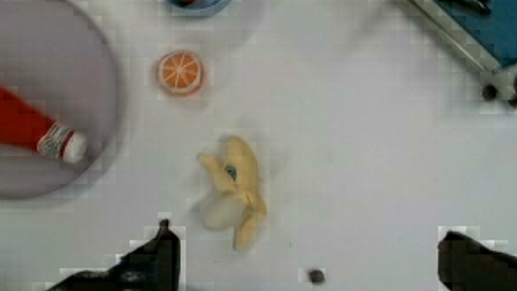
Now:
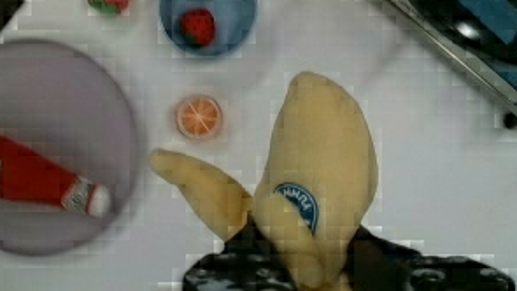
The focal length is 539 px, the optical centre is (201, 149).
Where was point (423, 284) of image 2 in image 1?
on the gripper
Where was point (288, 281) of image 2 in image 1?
on the gripper
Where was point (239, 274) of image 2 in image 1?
on the gripper
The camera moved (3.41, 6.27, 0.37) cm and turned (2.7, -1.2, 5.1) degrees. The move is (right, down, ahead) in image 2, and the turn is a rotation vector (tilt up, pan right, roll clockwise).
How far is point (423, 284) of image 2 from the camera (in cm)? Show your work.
Same point in image 1: it moves with the camera, so can't triangulate
Depth ≈ 12.3 cm
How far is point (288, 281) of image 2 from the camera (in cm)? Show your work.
Same point in image 1: it moves with the camera, so can't triangulate
Depth ≈ 12.6 cm
